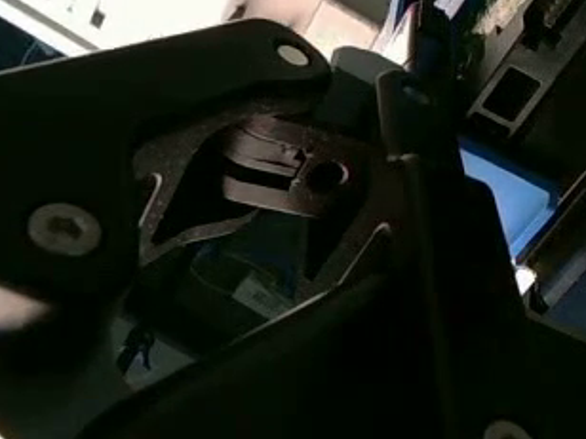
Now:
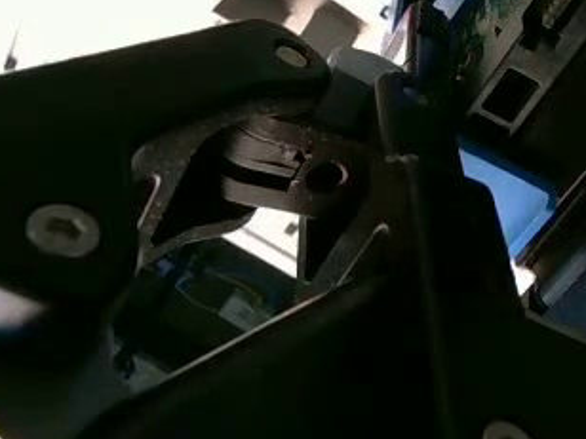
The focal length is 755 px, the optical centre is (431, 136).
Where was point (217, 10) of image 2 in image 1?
out of view
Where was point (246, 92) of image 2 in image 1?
on the gripper
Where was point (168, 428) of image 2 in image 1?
on the gripper
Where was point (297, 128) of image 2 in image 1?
on the gripper
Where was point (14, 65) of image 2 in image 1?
out of view
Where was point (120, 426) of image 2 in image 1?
on the gripper
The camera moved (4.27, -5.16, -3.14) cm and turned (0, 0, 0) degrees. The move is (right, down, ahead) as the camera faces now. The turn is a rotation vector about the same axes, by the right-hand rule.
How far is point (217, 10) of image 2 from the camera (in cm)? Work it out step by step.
Match in image 1: out of view, so can't triangulate
Estimated depth ≈ 44.5 cm
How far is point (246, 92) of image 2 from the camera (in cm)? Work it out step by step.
Match in image 1: it moves with the camera, so can't triangulate
Estimated depth ≈ 9.9 cm
